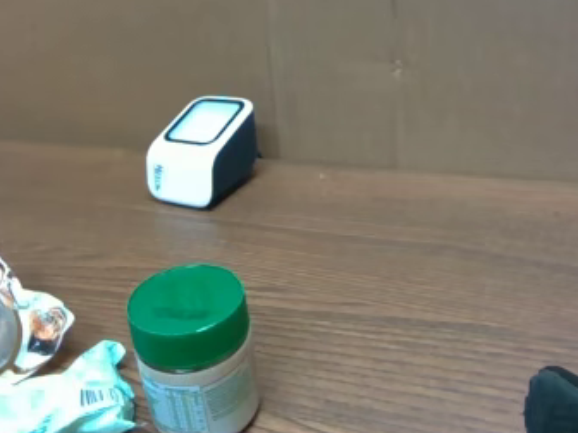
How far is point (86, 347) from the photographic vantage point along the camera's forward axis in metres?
0.407

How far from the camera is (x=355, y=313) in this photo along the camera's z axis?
0.421 meters

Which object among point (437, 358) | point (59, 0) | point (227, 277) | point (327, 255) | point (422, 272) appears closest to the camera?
point (227, 277)

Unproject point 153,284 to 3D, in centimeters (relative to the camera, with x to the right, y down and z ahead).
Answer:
(-7.9, 3.9, 32.2)

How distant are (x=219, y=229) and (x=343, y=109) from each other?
0.210 metres

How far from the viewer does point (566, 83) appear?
0.544 metres

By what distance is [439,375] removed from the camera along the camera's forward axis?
35.9cm

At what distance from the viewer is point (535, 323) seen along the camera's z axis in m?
0.396

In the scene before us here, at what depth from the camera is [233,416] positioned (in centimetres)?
31.6

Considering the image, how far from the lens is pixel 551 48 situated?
536 mm

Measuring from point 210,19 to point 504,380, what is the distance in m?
0.510

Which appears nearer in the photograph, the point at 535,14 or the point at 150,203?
the point at 535,14

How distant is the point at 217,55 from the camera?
0.678 m

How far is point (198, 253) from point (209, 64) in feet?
0.931

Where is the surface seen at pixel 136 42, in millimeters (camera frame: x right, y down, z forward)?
(-202, -232, 719)

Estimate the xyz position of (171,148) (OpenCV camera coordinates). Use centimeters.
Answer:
(-12.8, -7.4, 59.4)

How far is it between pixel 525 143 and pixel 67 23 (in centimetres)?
61.3

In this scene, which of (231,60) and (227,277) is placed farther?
(231,60)

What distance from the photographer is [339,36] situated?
608 millimetres

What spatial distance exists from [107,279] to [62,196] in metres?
0.219

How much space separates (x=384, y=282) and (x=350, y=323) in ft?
0.188

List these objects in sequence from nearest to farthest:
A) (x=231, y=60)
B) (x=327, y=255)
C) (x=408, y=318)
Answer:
(x=408, y=318) < (x=327, y=255) < (x=231, y=60)

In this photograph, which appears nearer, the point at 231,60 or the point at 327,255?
the point at 327,255
